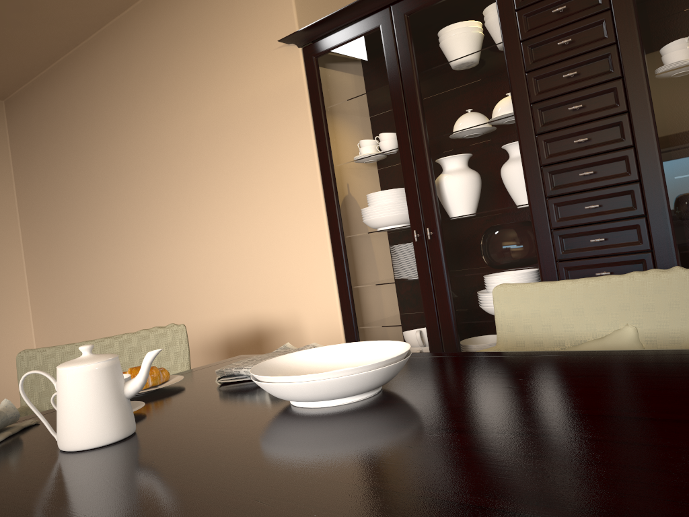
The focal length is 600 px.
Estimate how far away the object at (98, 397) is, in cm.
97.3
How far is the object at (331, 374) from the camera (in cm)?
104.1
